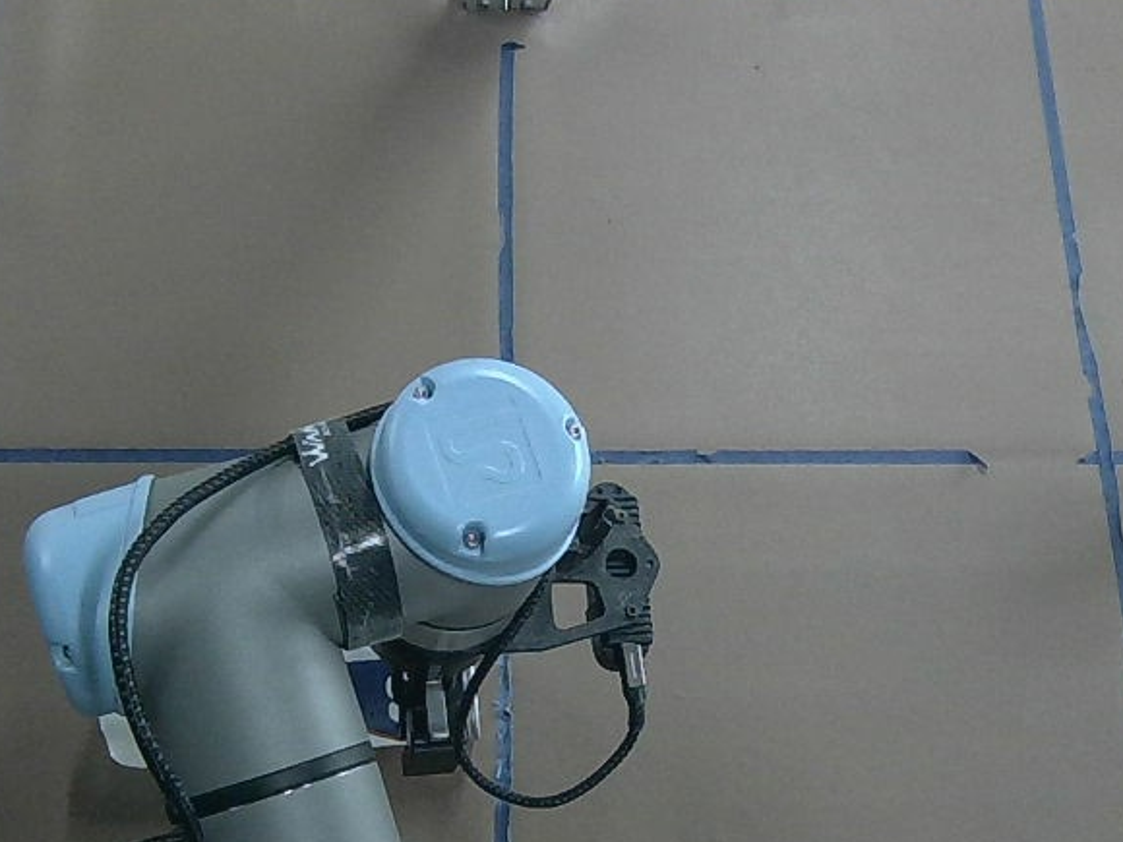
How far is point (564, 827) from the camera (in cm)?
81.3
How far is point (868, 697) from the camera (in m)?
0.838
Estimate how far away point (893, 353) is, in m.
0.929
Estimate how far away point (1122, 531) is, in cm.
88.4
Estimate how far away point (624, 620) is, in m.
0.620
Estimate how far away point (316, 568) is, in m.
0.460
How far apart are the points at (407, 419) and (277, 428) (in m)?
0.469
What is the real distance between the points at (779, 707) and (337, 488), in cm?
44.1
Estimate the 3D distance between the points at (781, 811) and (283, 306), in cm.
47.9
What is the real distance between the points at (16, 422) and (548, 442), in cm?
56.6
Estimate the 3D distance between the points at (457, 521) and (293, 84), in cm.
68.3
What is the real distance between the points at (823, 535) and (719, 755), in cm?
16.6
